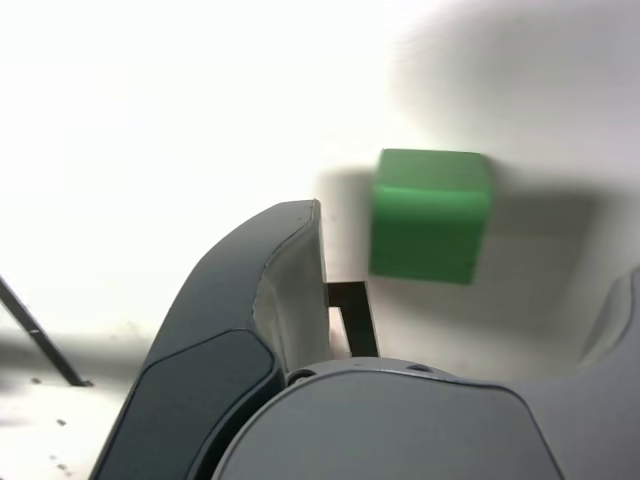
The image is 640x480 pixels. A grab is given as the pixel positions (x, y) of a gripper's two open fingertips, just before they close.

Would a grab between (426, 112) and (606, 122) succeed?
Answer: No

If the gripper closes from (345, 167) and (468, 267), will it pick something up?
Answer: Yes

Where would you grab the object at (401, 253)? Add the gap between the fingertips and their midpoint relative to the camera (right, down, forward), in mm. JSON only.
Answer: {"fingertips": [[353, 195], [500, 208]], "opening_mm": 62, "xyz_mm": [47, -17, 169]}

